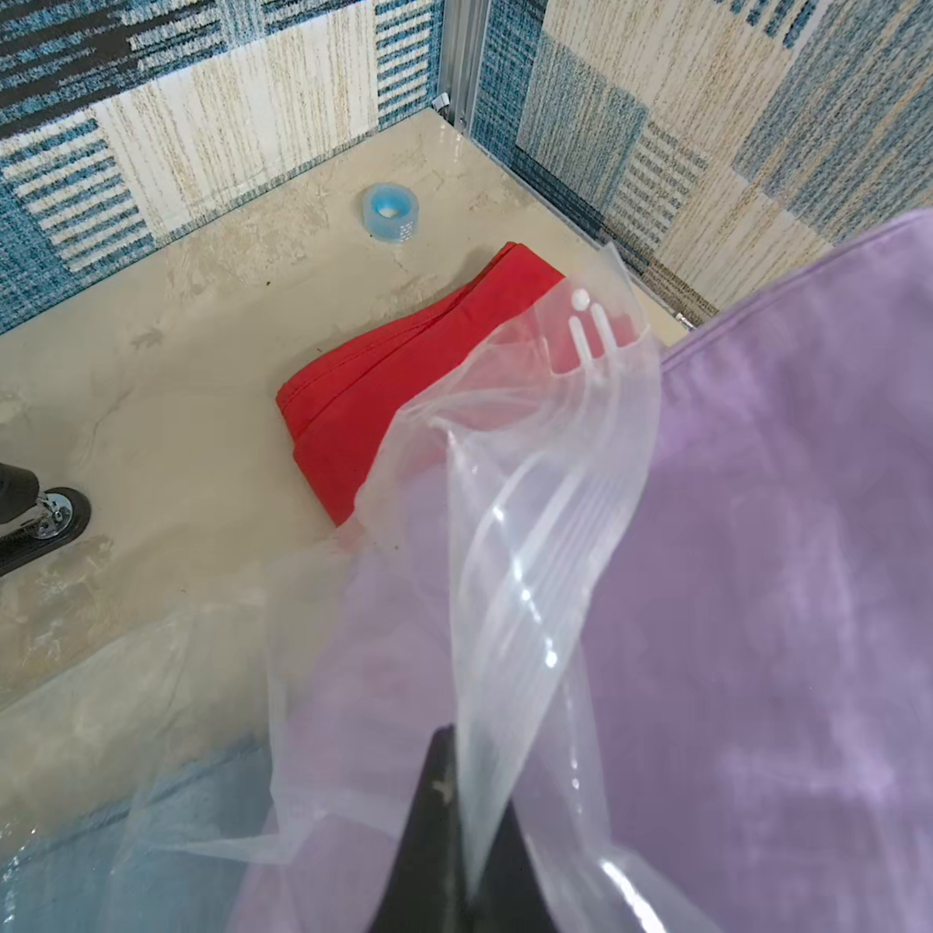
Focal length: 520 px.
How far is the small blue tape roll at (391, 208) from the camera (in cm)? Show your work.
Physical size ≈ 5.7 cm
Opposite edges: (390, 183), (390, 241)
Apparent size = 241 - 183 = 58 px
Distance = focal length · physical size / apparent size = 520 · 5.7 / 58 = 51.1 cm
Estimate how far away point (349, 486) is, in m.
0.364
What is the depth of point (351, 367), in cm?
39.6
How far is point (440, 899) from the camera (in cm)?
6.1
